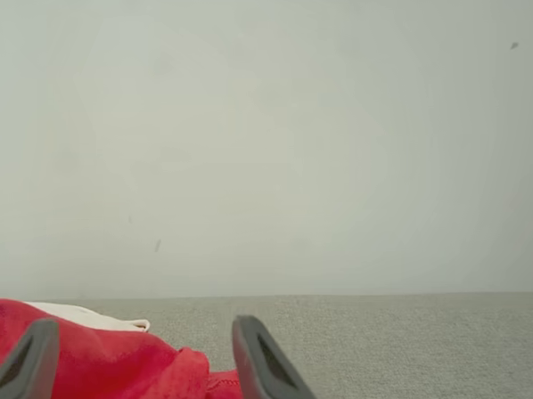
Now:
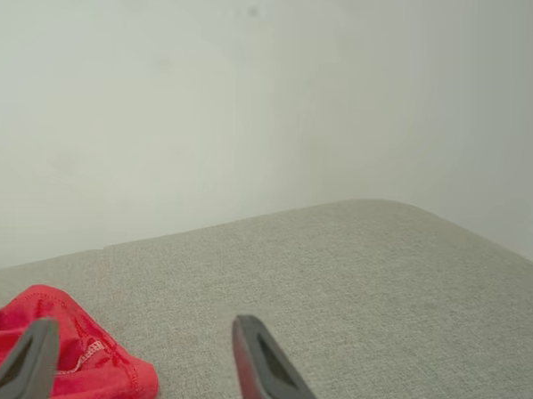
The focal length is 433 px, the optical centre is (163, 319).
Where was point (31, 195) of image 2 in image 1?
[204, 220]
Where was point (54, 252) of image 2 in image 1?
[213, 282]
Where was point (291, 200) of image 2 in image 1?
[508, 270]
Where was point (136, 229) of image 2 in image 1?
[309, 273]
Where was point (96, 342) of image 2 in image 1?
out of view
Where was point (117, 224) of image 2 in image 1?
[289, 264]
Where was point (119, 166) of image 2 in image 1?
[308, 203]
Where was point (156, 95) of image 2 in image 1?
[372, 130]
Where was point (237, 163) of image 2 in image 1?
[451, 218]
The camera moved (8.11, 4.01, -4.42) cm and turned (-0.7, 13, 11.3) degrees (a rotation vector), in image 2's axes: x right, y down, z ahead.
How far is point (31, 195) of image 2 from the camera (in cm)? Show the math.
In image 1: (204, 220)
Lens distortion: small
Without the rotation = (204, 220) rotated by (0.7, -13, -11.3) degrees = (85, 217)
Disparity in x = 85 - 31 = 54 px
Pixels from centre = 85 - 163 = -78 px
Depth = (focal length × move right - pixels from centre × move ahead) / disparity = (433 × 8.11 - (-78) × (-4.42)) / 54 = (3511.63 - 344.76) / 54 = 3166.87 / 54 = 58.6 cm
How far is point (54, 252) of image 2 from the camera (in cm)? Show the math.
In image 1: (213, 282)
Lens distortion: small
Without the rotation = (213, 282) rotated by (0.7, -13, -11.3) degrees = (106, 277)
Disparity in x = 106 - 54 = 52 px
Pixels from centre = 106 - 163 = -57 px
Depth = (focal length × move right - pixels from centre × move ahead) / disparity = (433 × 8.11 - (-57) × (-4.42)) / 52 = (3511.63 - 251.94) / 52 = 3259.69 / 52 = 62.7 cm
